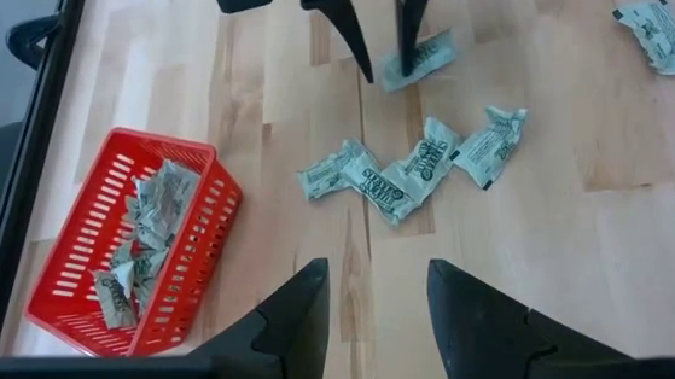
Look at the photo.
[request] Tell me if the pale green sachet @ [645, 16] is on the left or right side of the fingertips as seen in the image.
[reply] Right.
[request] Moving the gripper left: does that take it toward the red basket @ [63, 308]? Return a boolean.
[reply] True
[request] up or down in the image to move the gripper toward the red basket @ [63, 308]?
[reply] Down.
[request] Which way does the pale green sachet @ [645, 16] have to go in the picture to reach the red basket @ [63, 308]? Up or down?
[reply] Down.
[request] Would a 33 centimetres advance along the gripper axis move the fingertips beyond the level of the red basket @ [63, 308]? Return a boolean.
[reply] True
